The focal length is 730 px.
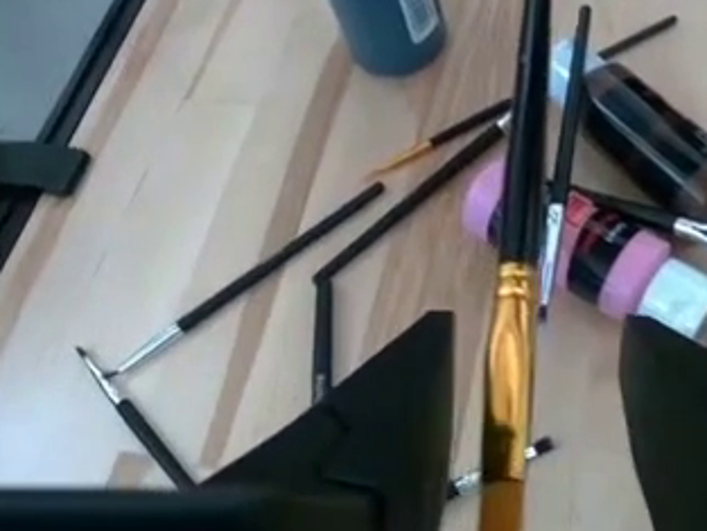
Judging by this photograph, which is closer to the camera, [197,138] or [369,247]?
[369,247]

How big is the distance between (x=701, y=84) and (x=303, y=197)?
0.186 metres

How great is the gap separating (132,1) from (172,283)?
0.198m

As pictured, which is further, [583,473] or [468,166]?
[468,166]

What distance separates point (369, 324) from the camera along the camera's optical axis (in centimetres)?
30.1

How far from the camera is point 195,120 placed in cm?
38.2

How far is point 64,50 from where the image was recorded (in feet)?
5.814

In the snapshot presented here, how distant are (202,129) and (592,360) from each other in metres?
0.223

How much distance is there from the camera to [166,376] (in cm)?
31.9

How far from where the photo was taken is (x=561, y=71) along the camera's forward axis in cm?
29.8

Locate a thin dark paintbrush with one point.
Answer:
(522, 148)

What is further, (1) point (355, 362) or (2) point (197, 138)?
(2) point (197, 138)

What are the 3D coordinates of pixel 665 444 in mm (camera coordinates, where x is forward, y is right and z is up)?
(81, 36, -21)

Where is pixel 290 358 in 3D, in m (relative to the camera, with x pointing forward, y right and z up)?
(0.306, -0.024, -0.037)

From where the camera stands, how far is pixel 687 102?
300mm

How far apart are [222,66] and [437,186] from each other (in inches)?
5.78

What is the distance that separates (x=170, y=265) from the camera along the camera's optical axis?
0.345 metres

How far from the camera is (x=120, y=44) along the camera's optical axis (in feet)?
1.400
